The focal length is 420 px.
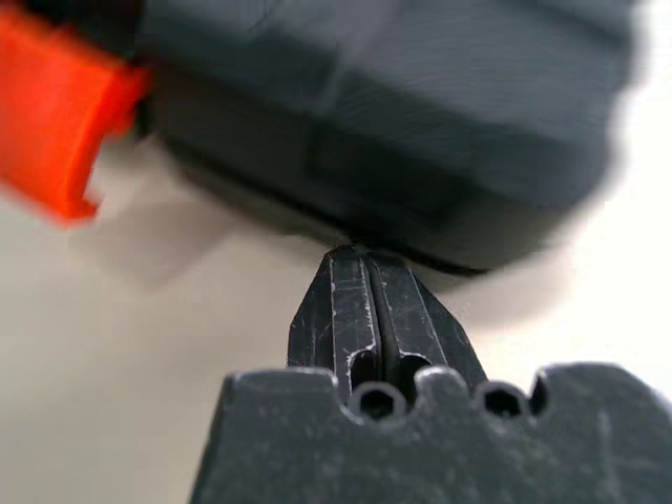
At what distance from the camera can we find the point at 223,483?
4.0 centimetres

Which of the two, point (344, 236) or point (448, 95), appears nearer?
point (448, 95)

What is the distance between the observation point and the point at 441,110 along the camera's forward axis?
0.218ft

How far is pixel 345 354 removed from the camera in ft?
0.192

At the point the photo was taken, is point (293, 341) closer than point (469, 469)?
No

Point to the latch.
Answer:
(59, 117)

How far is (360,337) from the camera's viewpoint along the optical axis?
0.061 meters

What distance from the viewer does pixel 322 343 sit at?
0.200 ft

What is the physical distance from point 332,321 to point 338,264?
0.53 inches

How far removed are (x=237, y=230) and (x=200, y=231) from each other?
10 millimetres

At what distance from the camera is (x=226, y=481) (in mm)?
40

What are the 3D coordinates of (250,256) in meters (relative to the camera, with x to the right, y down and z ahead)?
(-0.022, 0.002, 0.113)

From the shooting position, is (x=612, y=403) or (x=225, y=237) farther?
(x=225, y=237)

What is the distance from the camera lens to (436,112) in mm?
67

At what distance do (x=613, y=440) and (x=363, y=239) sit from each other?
57mm

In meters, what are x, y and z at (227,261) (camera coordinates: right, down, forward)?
(-0.028, 0.004, 0.113)

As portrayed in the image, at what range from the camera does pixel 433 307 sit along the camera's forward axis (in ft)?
0.224
